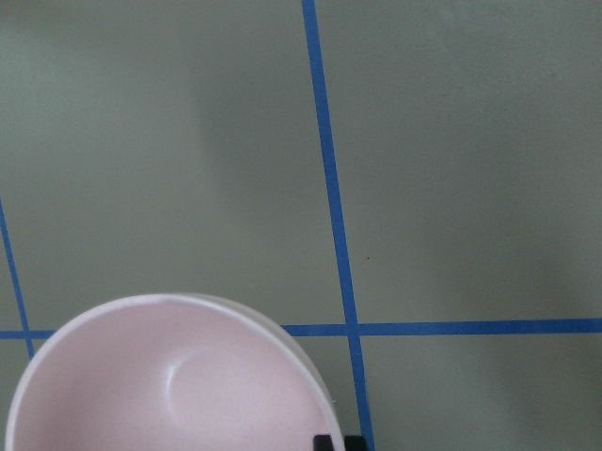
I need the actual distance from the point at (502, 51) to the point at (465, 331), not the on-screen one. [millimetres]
Approximately 196 mm.
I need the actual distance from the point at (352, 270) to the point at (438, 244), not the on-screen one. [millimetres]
Approximately 69 mm.
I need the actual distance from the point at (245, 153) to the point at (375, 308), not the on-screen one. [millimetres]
Approximately 166 mm.
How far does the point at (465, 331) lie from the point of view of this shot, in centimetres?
The depth is 31.8 cm.
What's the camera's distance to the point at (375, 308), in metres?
Roughly 0.341 m.
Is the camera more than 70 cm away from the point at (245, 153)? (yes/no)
No.
